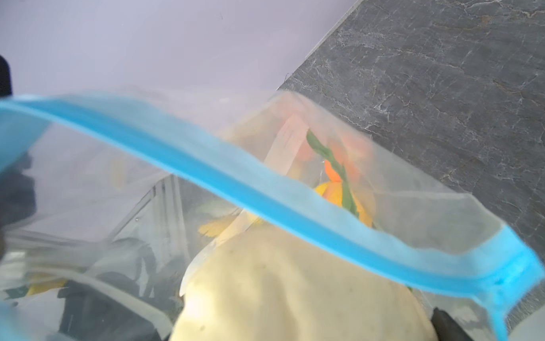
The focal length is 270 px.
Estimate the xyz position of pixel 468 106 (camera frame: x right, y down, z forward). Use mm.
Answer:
(225, -70, 277)

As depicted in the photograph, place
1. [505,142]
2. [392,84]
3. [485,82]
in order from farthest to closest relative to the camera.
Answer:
[392,84], [485,82], [505,142]

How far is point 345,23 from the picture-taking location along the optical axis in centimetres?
47.8

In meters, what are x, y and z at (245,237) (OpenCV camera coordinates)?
(-0.007, 0.017, 0.076)

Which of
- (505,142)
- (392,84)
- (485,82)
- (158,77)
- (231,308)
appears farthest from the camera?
(158,77)

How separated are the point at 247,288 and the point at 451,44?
1.296 feet

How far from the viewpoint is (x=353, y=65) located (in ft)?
1.39

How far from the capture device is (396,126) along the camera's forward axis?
0.33 meters

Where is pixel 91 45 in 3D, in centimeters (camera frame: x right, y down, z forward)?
(-27.8, -18.4, 47.6)

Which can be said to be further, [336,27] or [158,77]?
[158,77]

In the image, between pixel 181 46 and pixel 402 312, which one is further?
pixel 181 46

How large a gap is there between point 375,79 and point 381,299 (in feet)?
1.23

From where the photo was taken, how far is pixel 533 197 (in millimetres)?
208

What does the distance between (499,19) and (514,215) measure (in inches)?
9.21

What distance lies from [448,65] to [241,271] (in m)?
0.37

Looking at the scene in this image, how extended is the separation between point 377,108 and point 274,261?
34.2cm

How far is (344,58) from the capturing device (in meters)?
0.44

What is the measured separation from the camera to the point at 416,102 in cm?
32.2

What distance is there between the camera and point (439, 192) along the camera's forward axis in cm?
26.2

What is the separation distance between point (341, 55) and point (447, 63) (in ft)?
0.59

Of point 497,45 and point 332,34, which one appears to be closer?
point 497,45

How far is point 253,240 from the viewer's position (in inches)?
2.89

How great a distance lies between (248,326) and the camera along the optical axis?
59 millimetres
